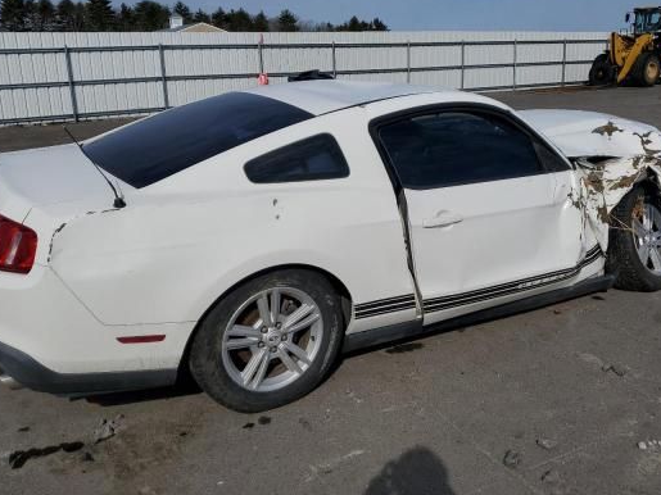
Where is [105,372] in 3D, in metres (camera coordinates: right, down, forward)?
(-0.93, 0.52, 2.87)

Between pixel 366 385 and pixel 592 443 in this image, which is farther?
pixel 366 385

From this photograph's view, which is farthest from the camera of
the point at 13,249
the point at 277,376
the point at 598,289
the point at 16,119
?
the point at 16,119

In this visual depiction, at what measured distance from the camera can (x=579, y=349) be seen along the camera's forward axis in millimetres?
3839

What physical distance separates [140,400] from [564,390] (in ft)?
6.91

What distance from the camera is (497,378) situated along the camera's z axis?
3.53 metres

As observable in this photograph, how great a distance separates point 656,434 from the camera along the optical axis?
3007 mm

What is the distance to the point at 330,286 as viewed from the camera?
323cm

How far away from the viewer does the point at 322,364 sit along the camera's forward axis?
10.9ft

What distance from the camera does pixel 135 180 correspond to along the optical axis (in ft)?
10.1

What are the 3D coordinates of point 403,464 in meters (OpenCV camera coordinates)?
(0.31, 0.91, 2.85)

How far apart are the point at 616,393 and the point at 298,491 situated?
1.71 m

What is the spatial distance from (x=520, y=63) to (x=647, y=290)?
24.9 m

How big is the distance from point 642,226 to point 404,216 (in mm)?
2095

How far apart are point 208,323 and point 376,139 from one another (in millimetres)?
1212

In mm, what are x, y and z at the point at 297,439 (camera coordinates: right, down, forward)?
(-147, 850, 3043)

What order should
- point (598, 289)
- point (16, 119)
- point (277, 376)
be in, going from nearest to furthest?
point (277, 376), point (598, 289), point (16, 119)

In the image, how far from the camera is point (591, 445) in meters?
2.93

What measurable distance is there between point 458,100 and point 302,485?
2.13 m

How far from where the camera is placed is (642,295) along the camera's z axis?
460 centimetres

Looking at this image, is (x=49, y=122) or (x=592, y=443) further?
(x=49, y=122)

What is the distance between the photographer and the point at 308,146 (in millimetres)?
3207

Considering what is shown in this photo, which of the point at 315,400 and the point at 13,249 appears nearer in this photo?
the point at 13,249
